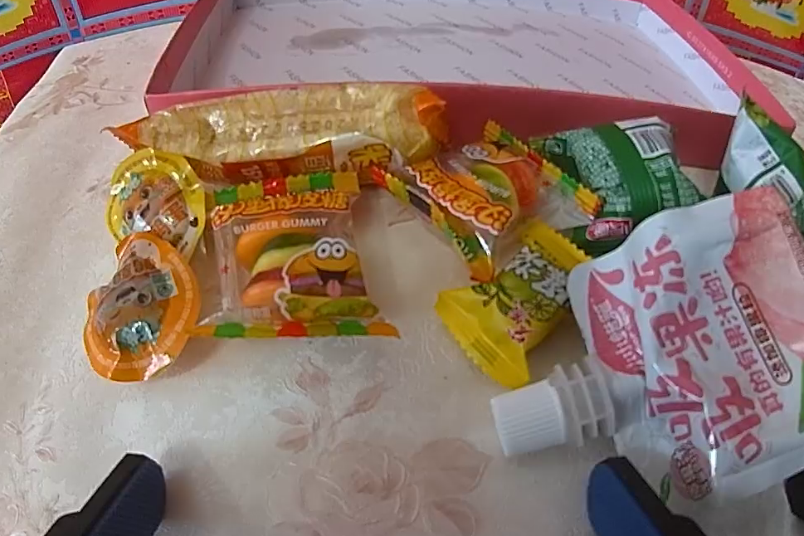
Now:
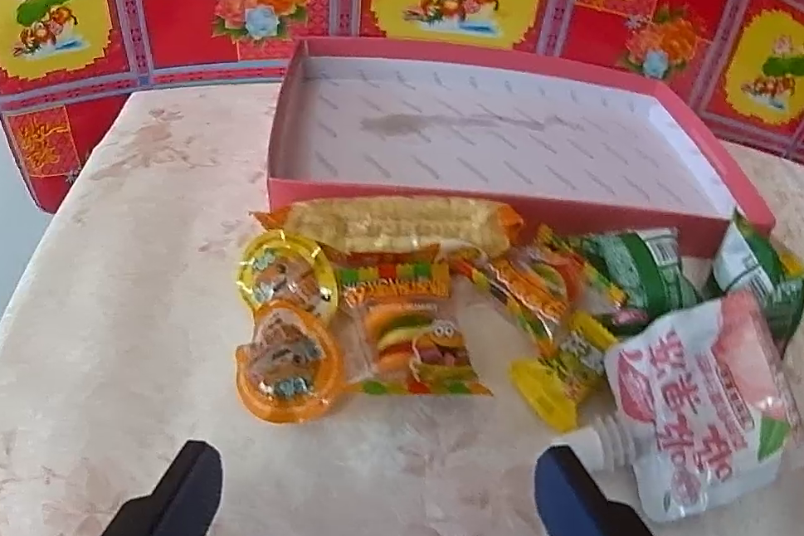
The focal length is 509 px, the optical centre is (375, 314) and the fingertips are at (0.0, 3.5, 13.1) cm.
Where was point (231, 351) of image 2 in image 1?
[86, 297]
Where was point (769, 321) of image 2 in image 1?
[802, 232]
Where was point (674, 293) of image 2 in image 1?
[667, 192]
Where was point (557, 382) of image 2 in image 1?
[497, 317]
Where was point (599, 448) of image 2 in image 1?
[559, 412]
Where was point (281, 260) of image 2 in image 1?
[146, 183]
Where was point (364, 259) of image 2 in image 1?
[242, 172]
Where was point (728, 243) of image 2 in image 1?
[739, 137]
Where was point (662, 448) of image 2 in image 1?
[656, 412]
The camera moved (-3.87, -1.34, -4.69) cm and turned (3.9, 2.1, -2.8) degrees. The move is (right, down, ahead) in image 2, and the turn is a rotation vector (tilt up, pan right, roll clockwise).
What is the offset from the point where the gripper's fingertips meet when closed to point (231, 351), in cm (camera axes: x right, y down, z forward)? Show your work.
Match in image 1: (86, 297)
Lens distortion: too large to triangulate
Depth ≈ 18.6 cm
Right of the camera = (x - centre x) * depth / focal length = (231 - 375) * 18.6 / 509 = -5.3 cm
Down from the camera = (y - centre y) * depth / focal length = (351 - 314) * 18.6 / 509 = 1.4 cm
Offset = (right, down, depth) - fingertips = (-5.3, 1.4, 18.6) - (0.0, 3.5, 13.1) = (-5.3, -2.1, 5.5) cm
Between the fingers? no
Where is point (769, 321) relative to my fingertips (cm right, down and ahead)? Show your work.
Match in image 1: (802, 232)
Lens distortion: too large to triangulate
Depth ≈ 17.8 cm
Right of the camera ≈ 17.7 cm
Down from the camera ≈ 0.3 cm
Offset = (right, down, depth) - fingertips = (17.7, 0.3, 17.8) - (0.0, 3.5, 13.1) = (17.7, -3.2, 4.7) cm
Between the fingers? no
